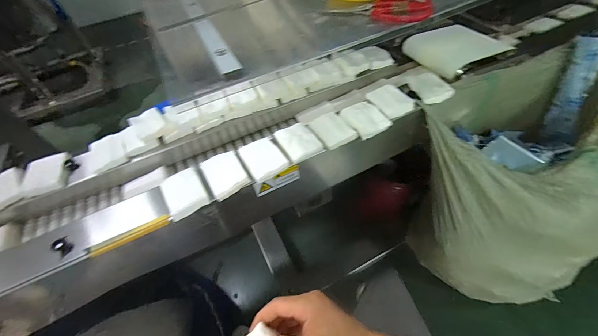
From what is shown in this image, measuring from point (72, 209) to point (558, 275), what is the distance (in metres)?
1.342

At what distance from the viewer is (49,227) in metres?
0.584

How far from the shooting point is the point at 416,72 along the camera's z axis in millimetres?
791

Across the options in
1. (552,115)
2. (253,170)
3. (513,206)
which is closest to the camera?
(253,170)

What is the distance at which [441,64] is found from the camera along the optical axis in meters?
0.721

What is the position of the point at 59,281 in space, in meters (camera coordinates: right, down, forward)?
(-0.551, 0.261, 0.591)

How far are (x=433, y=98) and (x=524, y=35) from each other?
22.21 inches

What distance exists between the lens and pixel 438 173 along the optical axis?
2.387 ft

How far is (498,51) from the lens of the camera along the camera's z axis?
740mm

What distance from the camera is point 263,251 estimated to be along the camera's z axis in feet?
4.046

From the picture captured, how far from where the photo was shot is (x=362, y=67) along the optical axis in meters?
0.722

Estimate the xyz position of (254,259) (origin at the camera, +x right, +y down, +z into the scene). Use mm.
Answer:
(-224, 460, 1296)

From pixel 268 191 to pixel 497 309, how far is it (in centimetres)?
117.8

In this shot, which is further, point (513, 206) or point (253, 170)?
point (513, 206)

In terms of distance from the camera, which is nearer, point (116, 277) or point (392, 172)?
point (116, 277)

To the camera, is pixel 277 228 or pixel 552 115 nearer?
pixel 552 115

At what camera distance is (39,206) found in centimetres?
59.8

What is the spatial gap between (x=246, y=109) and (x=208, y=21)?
21.7 cm

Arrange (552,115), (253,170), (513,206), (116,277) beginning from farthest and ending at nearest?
1. (552,115)
2. (116,277)
3. (513,206)
4. (253,170)

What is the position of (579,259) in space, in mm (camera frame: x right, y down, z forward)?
(776, 253, 709)

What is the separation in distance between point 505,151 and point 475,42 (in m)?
0.348

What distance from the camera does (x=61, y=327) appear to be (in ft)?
2.736

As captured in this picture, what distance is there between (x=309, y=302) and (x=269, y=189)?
11.44 inches
